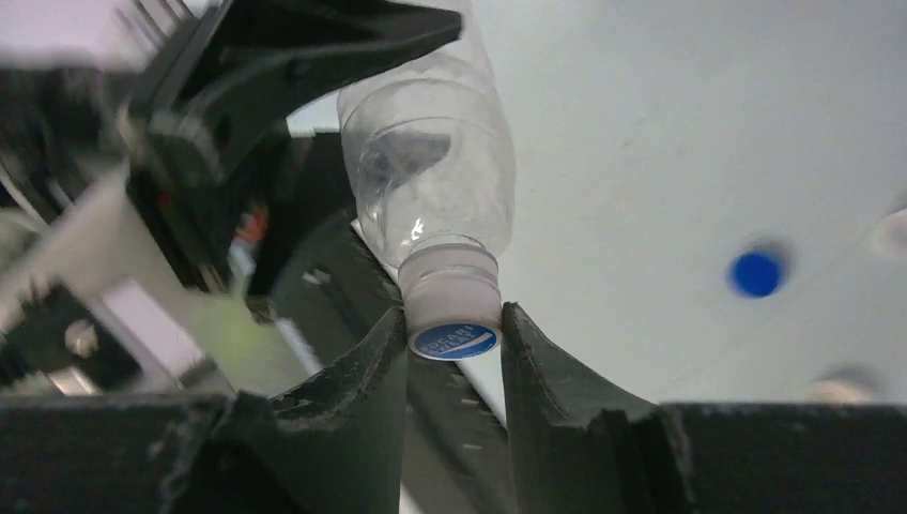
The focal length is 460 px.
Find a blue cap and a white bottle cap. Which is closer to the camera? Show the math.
Blue cap: at (757, 272), depth ≈ 30.1 cm
White bottle cap: at (448, 273), depth ≈ 13.3 cm
Depths: 13.3 < 30.1
Answer: white bottle cap
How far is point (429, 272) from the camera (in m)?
0.13
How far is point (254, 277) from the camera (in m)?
0.17
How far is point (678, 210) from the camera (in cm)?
32.6
